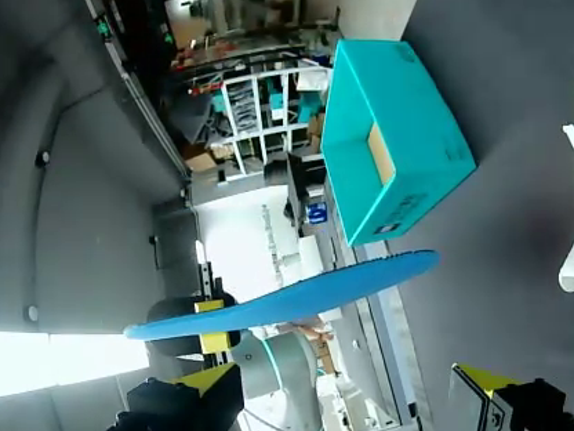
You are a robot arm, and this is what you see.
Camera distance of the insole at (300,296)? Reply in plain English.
Roughly 15 cm from the viewpoint.
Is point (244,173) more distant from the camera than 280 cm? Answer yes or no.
Yes
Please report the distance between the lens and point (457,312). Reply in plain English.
Its depth is about 47 cm.
